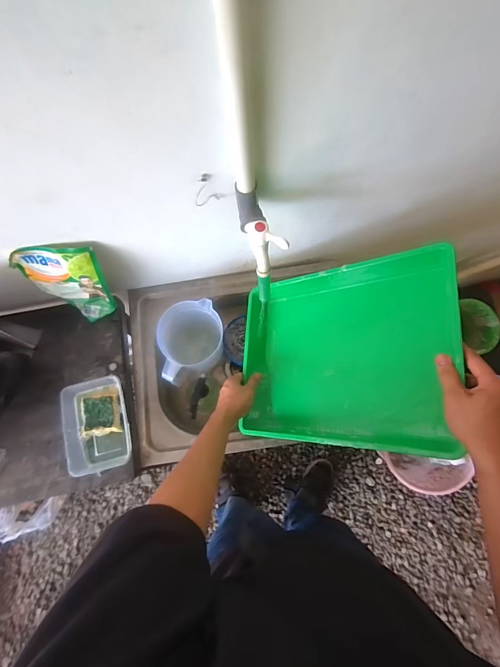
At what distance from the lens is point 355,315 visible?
0.645 meters

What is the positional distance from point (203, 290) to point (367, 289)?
0.370 meters

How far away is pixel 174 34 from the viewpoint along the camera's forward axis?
0.310m

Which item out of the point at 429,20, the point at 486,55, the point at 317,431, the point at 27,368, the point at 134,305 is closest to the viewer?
the point at 429,20

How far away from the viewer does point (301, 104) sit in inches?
15.42

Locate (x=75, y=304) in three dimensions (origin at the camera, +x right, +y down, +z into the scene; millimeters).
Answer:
(-364, -59, 728)

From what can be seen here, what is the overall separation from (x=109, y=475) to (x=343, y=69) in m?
0.746

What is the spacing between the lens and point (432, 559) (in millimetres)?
1270

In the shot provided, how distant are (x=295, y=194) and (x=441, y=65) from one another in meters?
0.234

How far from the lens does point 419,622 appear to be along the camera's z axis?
0.406 m

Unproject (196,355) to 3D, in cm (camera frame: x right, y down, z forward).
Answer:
(-13.1, 5.6, 85.4)

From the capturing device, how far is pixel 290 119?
0.409 metres

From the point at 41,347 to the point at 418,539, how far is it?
1.410 meters

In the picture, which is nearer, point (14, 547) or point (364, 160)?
point (364, 160)

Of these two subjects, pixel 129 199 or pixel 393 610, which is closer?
pixel 393 610

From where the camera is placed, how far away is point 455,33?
13.83 inches

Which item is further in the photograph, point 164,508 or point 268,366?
point 268,366

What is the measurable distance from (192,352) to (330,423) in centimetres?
38.6

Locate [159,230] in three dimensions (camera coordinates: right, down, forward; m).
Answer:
(-0.161, -0.182, 0.621)

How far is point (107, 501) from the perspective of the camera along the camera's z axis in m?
1.326

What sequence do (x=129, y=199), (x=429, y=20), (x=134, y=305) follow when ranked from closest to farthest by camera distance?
1. (x=429, y=20)
2. (x=129, y=199)
3. (x=134, y=305)

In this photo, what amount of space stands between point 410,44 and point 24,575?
1.753 metres

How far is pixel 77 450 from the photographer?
66.4cm
